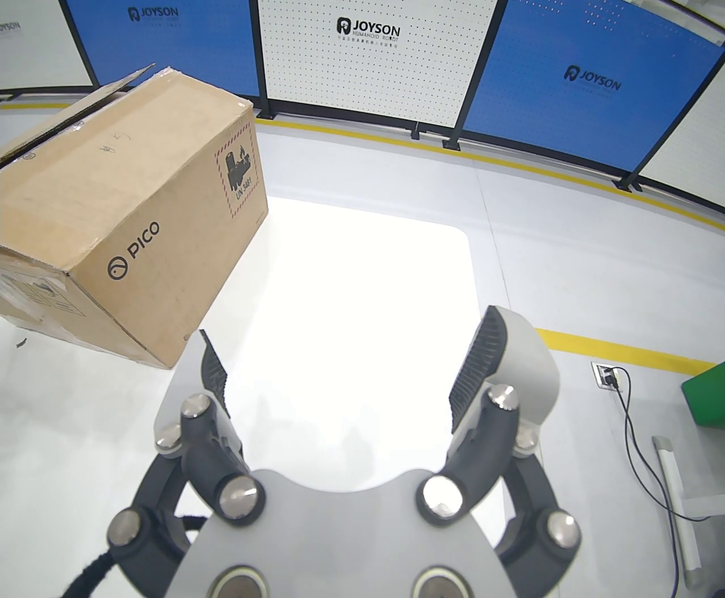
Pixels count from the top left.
Prompt: Please tell me the depth of point (x=480, y=191) as seen from the camera.
A) 0.88 metres B) 0.44 metres C) 0.22 metres D) 1.74 metres
Response: D

Prompt: Give the depth of point (x=457, y=333) relative to the camera.
A) 0.23 metres B) 0.56 metres C) 0.36 metres
Response: C

Prompt: How far back from the lens is point (x=336, y=18)?
A) 1.11 metres B) 1.58 metres
Response: B

